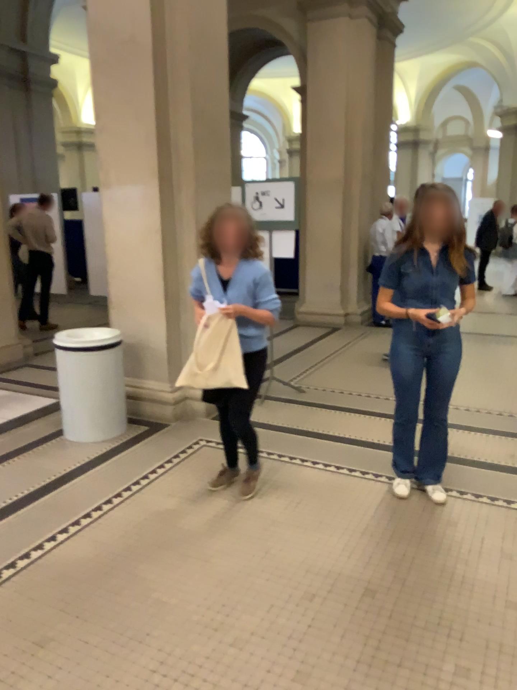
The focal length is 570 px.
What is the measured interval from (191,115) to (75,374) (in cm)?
198

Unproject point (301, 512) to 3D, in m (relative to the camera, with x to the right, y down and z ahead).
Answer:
(0.22, 0.89, 2.97)

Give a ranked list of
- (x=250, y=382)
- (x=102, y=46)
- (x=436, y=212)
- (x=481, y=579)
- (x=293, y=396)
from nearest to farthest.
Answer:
(x=481, y=579), (x=436, y=212), (x=250, y=382), (x=102, y=46), (x=293, y=396)

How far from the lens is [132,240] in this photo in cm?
420

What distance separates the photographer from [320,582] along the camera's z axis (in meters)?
2.40

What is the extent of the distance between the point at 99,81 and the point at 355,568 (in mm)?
3612

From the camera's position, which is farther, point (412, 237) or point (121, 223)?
point (121, 223)

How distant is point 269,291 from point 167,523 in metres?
1.28

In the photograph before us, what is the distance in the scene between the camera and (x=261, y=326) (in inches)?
114

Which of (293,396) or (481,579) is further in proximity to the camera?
(293,396)

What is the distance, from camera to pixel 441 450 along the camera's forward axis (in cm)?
315

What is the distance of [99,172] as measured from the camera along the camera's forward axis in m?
4.28

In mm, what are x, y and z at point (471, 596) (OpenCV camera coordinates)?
(863, 1029, 2314)

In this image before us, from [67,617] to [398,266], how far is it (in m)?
2.19

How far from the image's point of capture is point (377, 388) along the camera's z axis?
16.0 ft

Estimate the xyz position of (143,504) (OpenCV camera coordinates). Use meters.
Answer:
(-0.63, 0.87, 3.07)

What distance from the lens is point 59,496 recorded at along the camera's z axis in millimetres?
3176

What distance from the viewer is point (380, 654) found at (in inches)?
78.8

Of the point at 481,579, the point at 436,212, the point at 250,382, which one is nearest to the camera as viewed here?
the point at 481,579

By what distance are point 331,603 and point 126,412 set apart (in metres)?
2.53

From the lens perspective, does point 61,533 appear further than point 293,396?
No

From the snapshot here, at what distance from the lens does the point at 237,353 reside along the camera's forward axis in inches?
113

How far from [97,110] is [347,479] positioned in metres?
3.13
